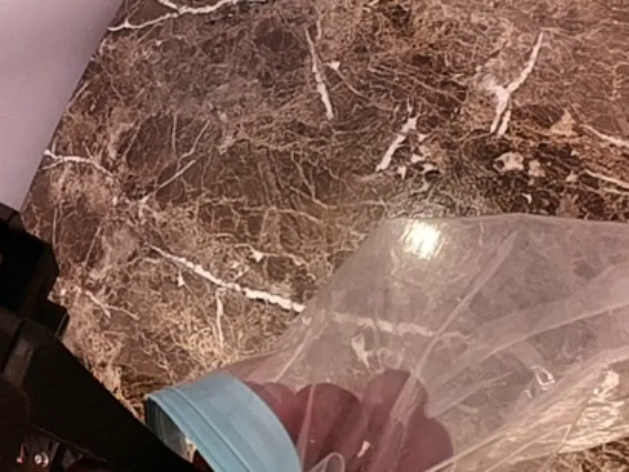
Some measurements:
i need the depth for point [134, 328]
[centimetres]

38.9 centimetres

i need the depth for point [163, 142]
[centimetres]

42.7 centimetres

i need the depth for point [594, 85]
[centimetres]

24.9 centimetres

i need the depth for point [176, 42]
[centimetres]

45.9 centimetres

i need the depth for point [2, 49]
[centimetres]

51.1 centimetres

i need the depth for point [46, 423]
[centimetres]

9.5 centimetres

